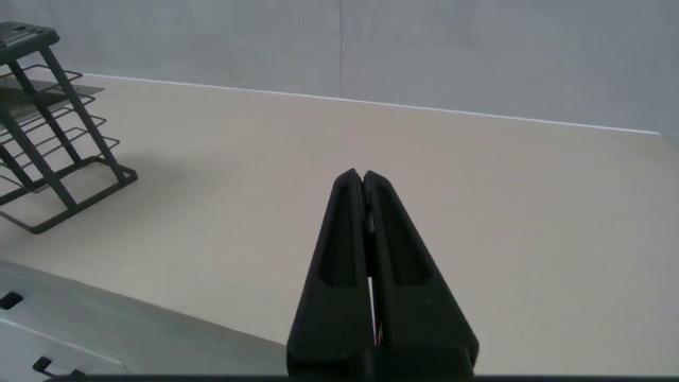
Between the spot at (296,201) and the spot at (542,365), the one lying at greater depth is the spot at (296,201).
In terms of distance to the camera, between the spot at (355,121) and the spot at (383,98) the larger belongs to the spot at (383,98).
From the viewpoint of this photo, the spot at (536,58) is 616mm away.
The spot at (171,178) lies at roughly 507mm from the camera.
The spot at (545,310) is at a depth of 322mm.
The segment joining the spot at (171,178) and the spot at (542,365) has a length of 498mm.
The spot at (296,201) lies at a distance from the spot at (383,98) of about 378mm.
